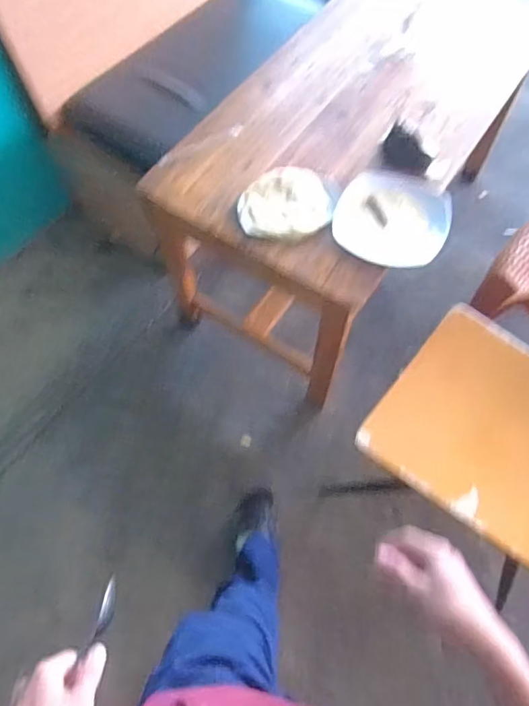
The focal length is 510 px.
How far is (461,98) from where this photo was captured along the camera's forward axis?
4.372ft

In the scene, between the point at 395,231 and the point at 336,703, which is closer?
the point at 395,231

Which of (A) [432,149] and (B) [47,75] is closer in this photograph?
(A) [432,149]

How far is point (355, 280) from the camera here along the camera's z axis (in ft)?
3.455

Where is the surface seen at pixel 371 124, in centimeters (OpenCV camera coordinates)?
(26.5, -56.7, 126.3)

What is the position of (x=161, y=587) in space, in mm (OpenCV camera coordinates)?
(-262, 594, 1291)

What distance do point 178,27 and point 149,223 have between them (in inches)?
28.44

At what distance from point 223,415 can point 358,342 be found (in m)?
0.490

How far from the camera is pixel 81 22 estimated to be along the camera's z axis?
5.260 ft

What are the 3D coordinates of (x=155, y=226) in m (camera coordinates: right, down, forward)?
(-0.370, -0.427, 1.721)

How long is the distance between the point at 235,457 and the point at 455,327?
0.706m

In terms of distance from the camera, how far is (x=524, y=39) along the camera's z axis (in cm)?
142.6

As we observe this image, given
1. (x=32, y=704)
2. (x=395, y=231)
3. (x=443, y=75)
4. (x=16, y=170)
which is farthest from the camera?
(x=16, y=170)

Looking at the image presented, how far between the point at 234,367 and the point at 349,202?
26.22 inches

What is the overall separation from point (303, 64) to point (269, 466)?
44.05 inches

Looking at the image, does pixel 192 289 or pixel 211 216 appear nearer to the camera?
pixel 211 216

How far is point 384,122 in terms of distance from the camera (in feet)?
4.136

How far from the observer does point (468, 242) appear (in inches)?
75.30

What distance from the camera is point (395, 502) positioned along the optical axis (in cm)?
143.9

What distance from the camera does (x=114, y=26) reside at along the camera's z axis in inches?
66.68

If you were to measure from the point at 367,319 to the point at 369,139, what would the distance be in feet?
2.041

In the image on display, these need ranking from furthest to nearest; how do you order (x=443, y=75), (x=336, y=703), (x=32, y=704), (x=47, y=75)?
(x=47, y=75) → (x=443, y=75) → (x=336, y=703) → (x=32, y=704)

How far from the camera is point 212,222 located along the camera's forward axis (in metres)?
1.130
